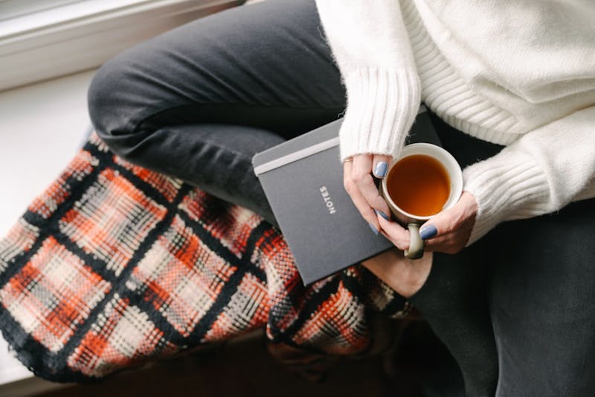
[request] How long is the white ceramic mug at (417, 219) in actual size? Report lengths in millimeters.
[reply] 110 millimeters
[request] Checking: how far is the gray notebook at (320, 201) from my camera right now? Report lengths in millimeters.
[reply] 701 millimeters
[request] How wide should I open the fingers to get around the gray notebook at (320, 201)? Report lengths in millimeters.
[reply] 155 millimeters
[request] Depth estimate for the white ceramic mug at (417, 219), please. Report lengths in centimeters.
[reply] 62.6 centimeters
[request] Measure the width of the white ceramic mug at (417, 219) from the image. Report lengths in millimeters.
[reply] 74 millimeters
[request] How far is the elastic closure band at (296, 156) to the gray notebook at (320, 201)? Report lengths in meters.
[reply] 0.055 meters
